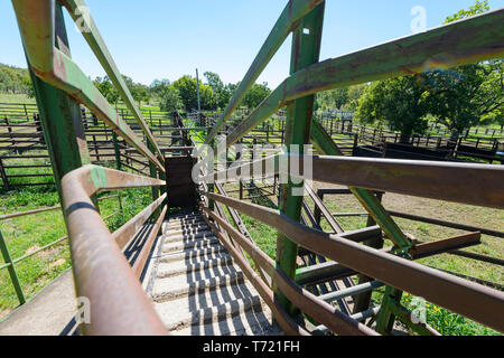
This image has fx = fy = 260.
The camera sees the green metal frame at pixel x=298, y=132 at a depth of 138.6 cm.
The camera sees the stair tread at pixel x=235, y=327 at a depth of 187.8 cm.
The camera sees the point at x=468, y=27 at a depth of 80.9 cm.
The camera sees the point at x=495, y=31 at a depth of 78.0 cm.
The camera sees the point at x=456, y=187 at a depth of 86.2 cm.
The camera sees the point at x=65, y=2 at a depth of 120.4 cm.
